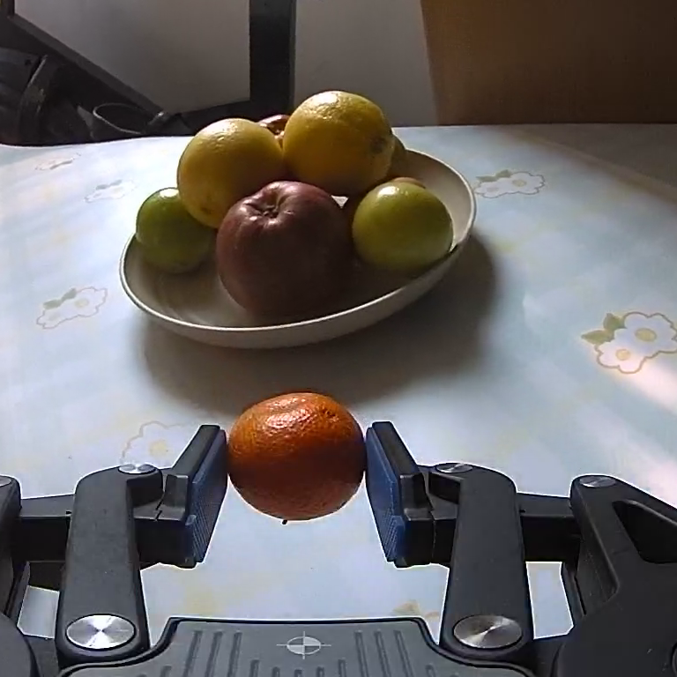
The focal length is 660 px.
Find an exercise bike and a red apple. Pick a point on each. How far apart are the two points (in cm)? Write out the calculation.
Exercise bike: pixel (15, 84), depth ≈ 101.3 cm
Red apple: pixel (284, 251), depth ≈ 29.4 cm
Gap in the image plane ≈ 57.4 cm
Depth gap = 101.3 − 29.4 = 71.9 cm
Total distance = √(gap in the image plane² + depth gap²) = √(57.4² + 71.9²) = 92.0 cm
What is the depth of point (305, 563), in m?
0.211
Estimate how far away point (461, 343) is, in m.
0.287
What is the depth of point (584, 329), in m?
0.276
